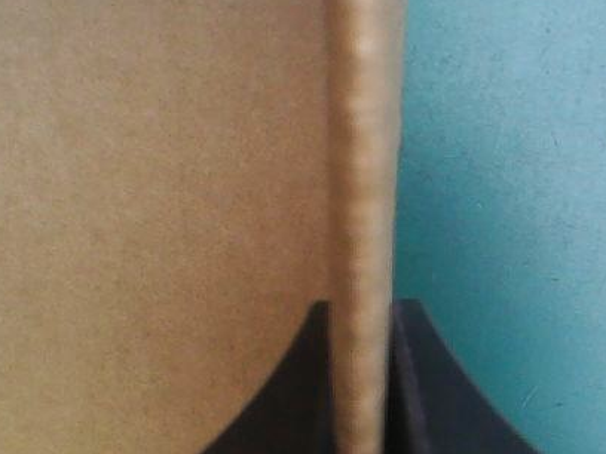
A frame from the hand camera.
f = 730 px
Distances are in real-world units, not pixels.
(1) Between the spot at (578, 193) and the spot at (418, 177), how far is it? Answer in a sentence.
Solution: Going straight from the spot at (418, 177) to the spot at (578, 193) covers 8 centimetres.
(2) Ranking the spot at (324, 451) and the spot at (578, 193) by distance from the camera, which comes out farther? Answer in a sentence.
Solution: Depth comparison of the spot at (324, 451) and the spot at (578, 193): the farther is the spot at (578, 193).
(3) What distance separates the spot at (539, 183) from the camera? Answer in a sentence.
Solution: The distance between the camera and the spot at (539, 183) comes out to 34 centimetres.
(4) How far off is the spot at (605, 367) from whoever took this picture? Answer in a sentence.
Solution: As far as I can tell, the spot at (605, 367) is 33 centimetres from the camera.
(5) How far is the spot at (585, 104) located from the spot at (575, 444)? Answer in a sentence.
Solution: Measured in 3D, the distance from the spot at (585, 104) to the spot at (575, 444) is 16 centimetres.
